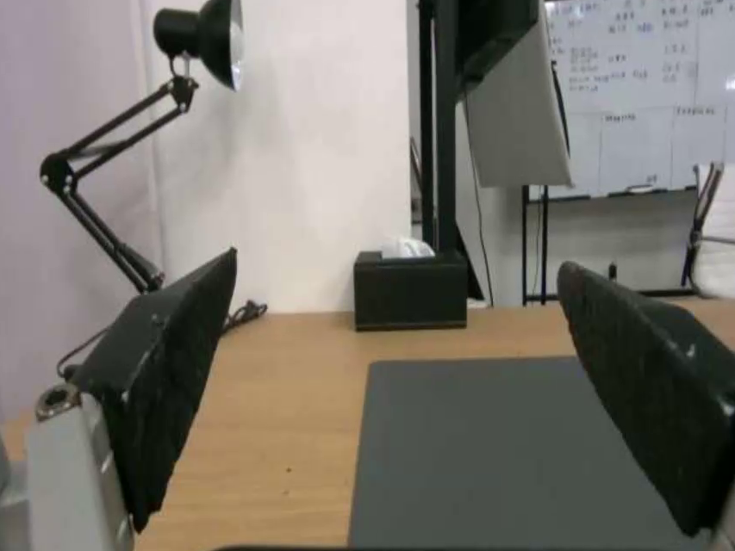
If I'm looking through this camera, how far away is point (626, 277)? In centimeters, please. 299.4 cm or so.
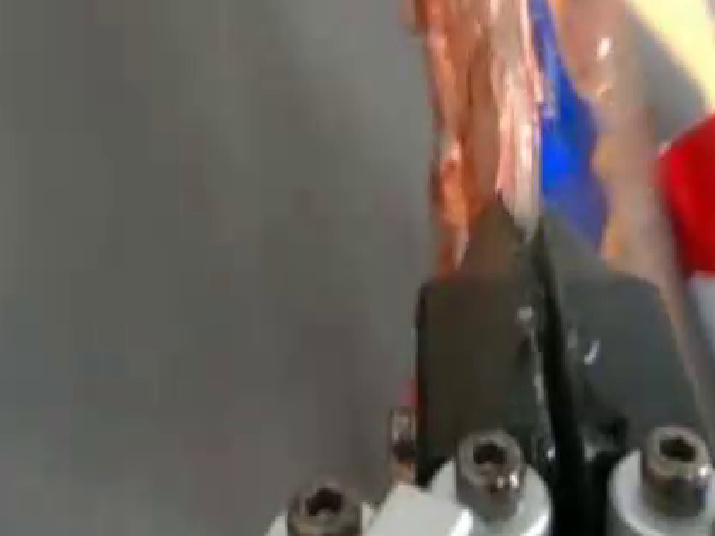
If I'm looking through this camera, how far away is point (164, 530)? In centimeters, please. 16.4 cm or so.
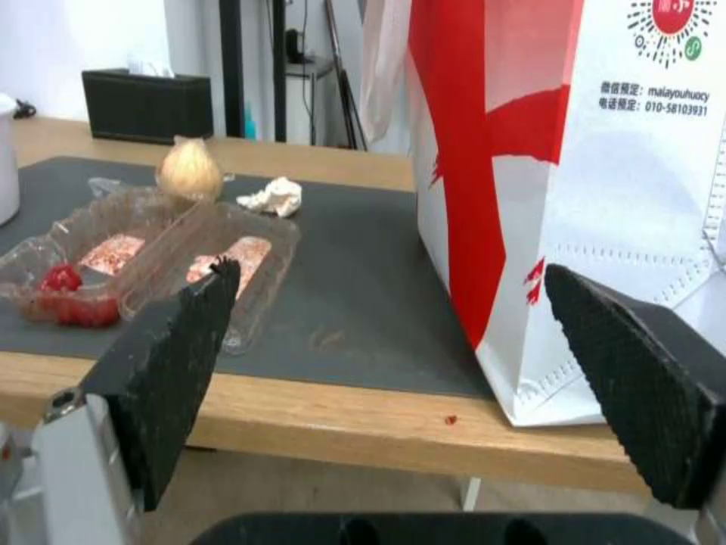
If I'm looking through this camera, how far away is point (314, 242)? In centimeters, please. 45.4 cm or so.
